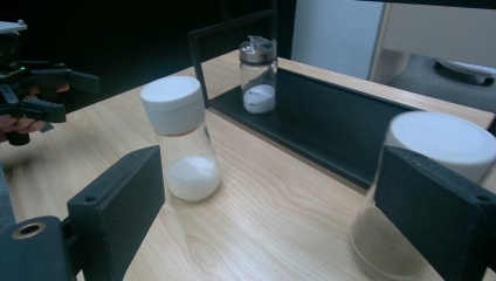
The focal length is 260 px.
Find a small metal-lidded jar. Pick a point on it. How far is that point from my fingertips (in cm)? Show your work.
Where the fingertips would meet: pixel (267, 160), depth ≈ 11.2 cm
Small metal-lidded jar: pixel (259, 75), depth ≈ 39.4 cm
Forward = object depth − fingertip depth = 39.4 − 11.2 = 28.2 cm
Right of the fingertips ≈ 1.0 cm
Down from the fingertips ≈ -11.1 cm
Distance = √(forward² + right² + down²) = √(28.2² + 1.0² + (-11.1)²) = 30.3 cm
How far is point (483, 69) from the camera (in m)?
1.678
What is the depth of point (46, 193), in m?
0.333
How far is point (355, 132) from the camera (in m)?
0.364
